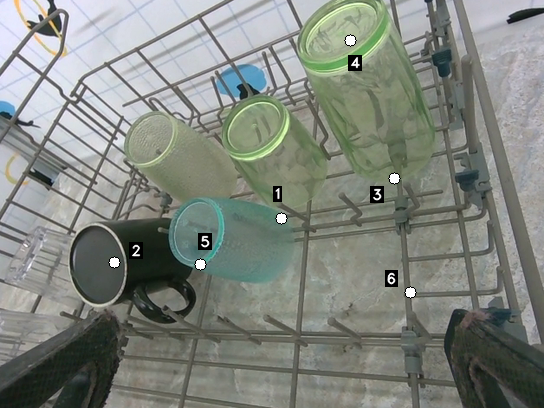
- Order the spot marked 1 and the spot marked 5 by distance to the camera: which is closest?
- The spot marked 5.
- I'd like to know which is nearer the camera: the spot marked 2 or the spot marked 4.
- The spot marked 4.
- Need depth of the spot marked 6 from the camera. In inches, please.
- About 10.7 inches.
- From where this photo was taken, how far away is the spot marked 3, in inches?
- About 12.1 inches.
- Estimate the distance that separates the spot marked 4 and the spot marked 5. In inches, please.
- About 7.3 inches.
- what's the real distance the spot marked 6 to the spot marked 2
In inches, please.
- About 10.2 inches.
